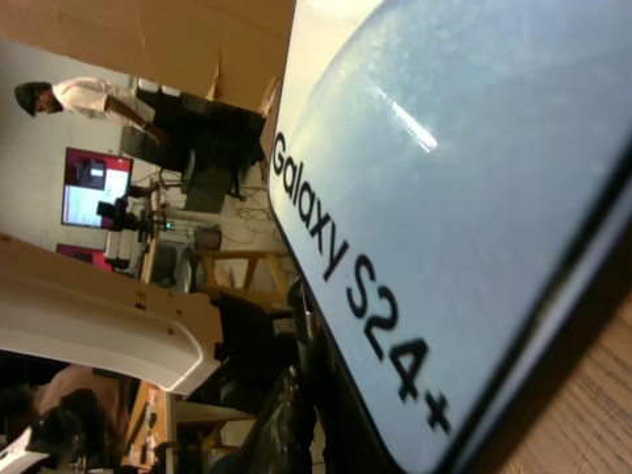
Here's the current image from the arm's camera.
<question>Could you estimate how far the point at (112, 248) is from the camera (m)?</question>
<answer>Around 2.45 meters</answer>
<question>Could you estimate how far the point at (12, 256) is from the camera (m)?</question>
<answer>Around 0.26 meters</answer>
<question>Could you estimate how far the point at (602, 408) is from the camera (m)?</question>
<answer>Around 0.22 meters</answer>
